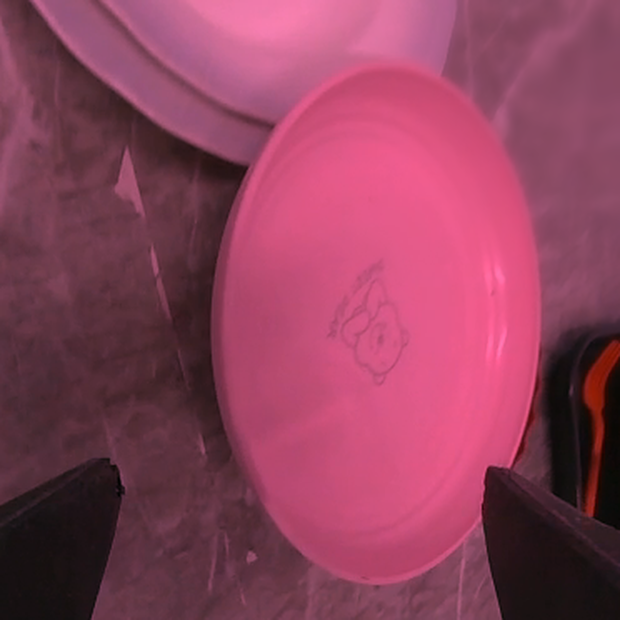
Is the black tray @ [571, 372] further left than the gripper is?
No.
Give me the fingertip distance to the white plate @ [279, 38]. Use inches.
7.7
